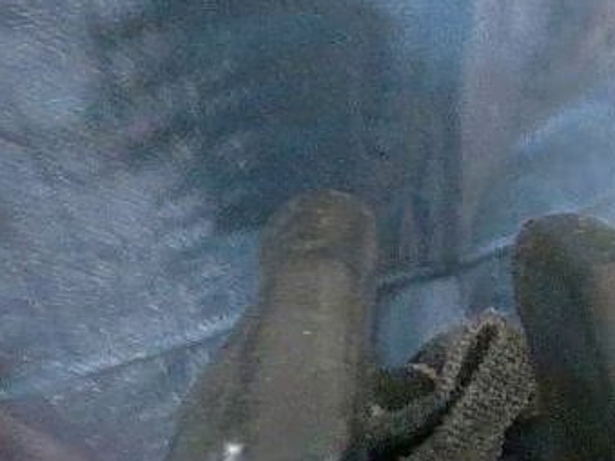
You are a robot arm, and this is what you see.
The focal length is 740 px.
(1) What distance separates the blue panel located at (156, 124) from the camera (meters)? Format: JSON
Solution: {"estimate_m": 0.243}
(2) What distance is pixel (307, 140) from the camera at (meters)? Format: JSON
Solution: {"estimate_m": 0.272}
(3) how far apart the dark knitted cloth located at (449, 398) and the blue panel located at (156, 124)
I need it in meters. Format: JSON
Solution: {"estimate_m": 0.161}
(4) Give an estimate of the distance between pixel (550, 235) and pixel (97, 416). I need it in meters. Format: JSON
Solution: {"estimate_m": 0.339}
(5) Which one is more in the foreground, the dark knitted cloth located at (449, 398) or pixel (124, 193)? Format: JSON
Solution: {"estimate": "dark knitted cloth located at (449, 398)"}
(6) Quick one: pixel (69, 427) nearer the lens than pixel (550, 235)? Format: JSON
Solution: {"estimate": false}
